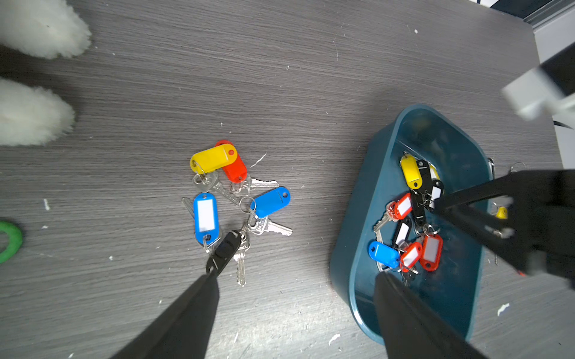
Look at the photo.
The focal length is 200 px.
Which object is more distant from the gripper's fingertips, the blue tag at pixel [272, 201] or the teal storage box at pixel [422, 133]? Answer: The teal storage box
Seen in the photo, is the teal storage box at pixel [422, 133] positioned left or right of the yellow-tagged key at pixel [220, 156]? Answer: Right
